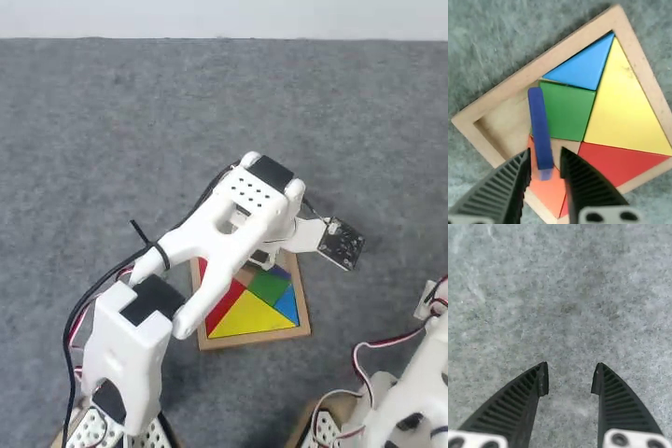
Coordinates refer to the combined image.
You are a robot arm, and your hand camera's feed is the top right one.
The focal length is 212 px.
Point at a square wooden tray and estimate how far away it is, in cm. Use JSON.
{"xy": [473, 123], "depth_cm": 14.5}
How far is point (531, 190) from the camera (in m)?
0.173
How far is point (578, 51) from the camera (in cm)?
12.8
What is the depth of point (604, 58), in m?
0.131
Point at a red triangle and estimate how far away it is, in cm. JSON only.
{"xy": [613, 163], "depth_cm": 16.9}
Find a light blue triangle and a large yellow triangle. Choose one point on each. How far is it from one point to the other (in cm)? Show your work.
Light blue triangle: at (583, 67), depth ≈ 13.3 cm
Large yellow triangle: at (622, 107), depth ≈ 14.8 cm
Offset in the image plane ≈ 3.9 cm
Depth offset = 14.8 − 13.3 = 1.5 cm
Total distance = √(offset in the image plane² + depth offset²) = √(3.9² + 1.5²) = 4.2 cm
